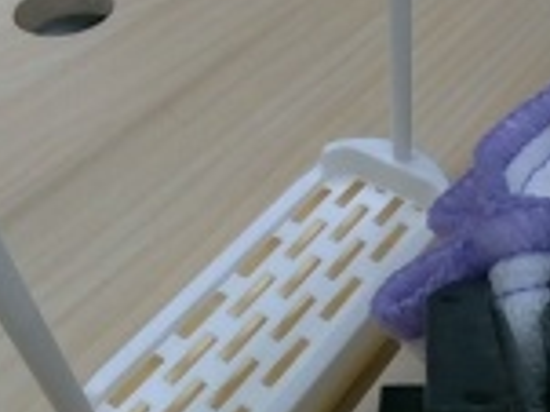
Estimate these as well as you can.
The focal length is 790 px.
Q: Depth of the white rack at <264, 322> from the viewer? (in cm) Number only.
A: 27.9
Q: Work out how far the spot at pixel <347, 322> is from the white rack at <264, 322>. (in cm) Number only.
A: 3.6
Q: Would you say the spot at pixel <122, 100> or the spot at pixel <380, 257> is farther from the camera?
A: spot at pixel <122, 100>
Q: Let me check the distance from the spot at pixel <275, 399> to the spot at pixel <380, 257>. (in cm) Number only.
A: 7.5
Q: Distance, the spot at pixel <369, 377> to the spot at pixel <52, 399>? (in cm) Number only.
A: 10.9
